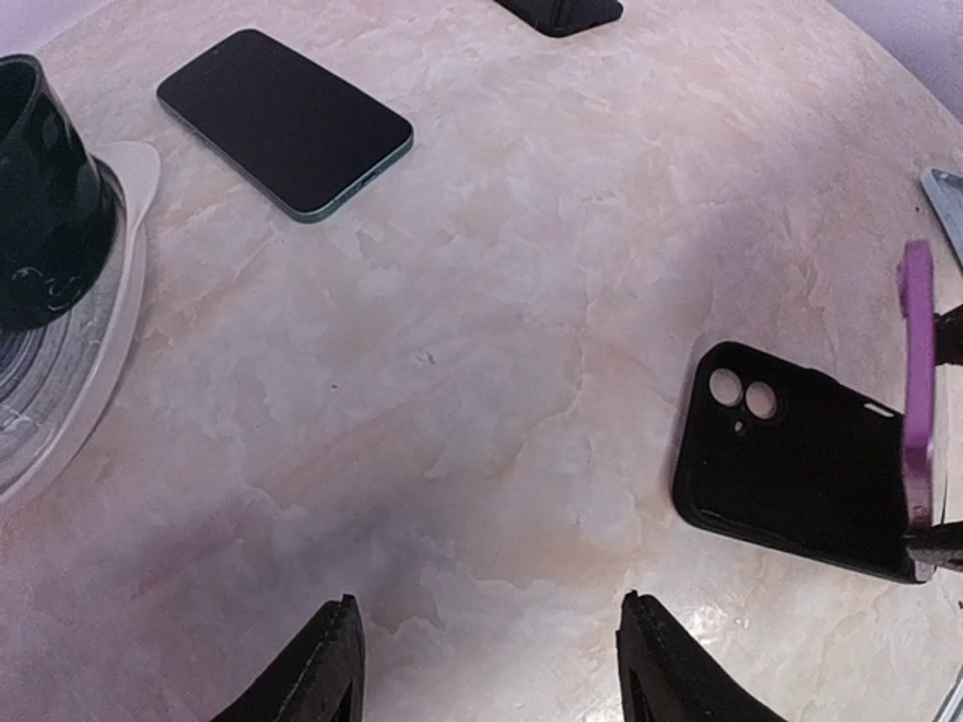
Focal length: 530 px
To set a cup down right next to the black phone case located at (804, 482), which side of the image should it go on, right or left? right
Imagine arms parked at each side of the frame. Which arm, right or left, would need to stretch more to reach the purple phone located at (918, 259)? left
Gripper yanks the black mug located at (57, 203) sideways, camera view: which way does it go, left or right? right
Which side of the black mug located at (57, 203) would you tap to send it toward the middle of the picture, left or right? left
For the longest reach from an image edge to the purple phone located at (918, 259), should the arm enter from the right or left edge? left
